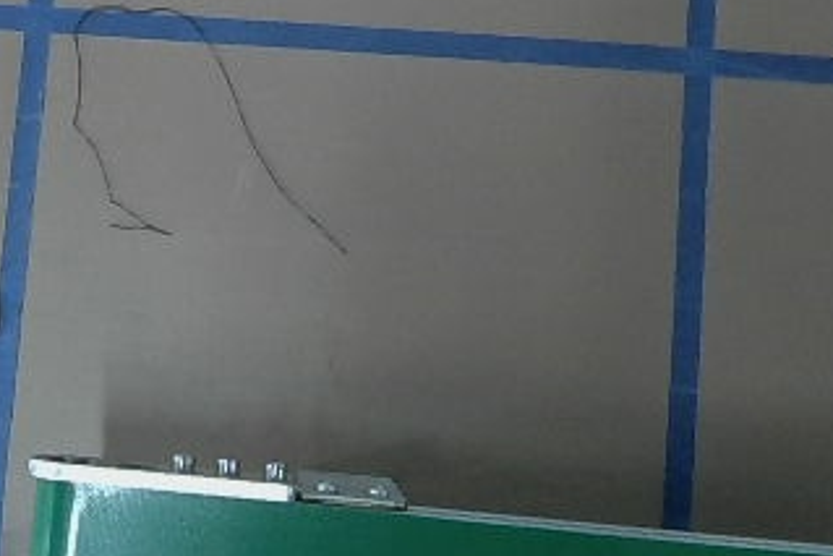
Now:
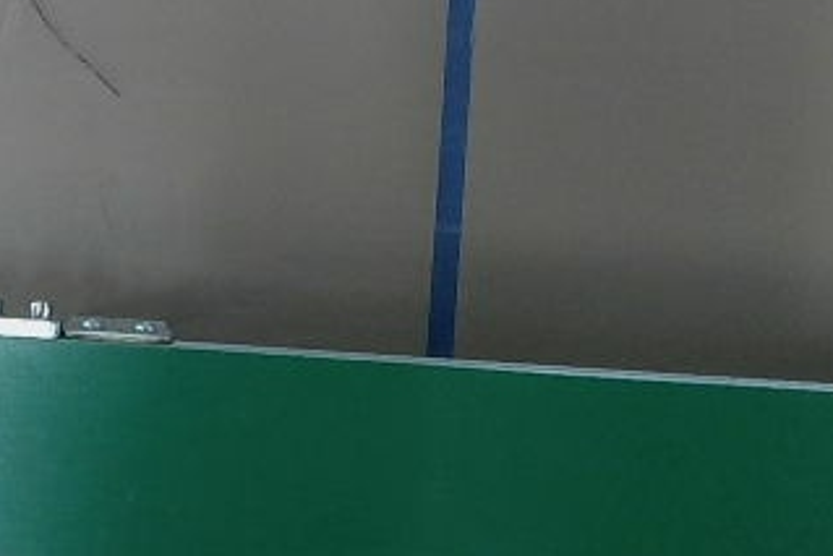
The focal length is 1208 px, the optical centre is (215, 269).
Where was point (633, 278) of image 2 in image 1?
out of view
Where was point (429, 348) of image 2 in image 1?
[664, 515]
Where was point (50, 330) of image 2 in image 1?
[285, 493]
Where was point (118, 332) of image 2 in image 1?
[353, 497]
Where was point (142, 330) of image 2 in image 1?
[376, 494]
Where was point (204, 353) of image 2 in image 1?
[439, 520]
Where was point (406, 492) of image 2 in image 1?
out of view
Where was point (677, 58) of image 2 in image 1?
out of view
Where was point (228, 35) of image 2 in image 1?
[454, 194]
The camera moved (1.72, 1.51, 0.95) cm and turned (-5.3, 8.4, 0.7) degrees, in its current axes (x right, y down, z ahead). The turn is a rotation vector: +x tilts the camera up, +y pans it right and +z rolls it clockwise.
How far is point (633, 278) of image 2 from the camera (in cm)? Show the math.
In image 1: out of view, so can't triangulate
Estimated depth ≈ 44.1 cm
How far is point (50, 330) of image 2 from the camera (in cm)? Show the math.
In image 1: (285, 493)
Lens distortion: small
With the camera's turn undone = (285, 493) rotated by (5.3, -8.4, -0.7) degrees = (110, 379)
Shift in x = 110 - 50 = 60 px
Pixels from centre = 110 - 215 = -105 px
Depth = (focal length × move right - pixels from centre × move ahead) / shift = (1208 × 1.72 - (-105) × 0.95) / 60 = (2077.76 - (-99.75)) / 60 = 2177.51 / 60 = 36.3 cm
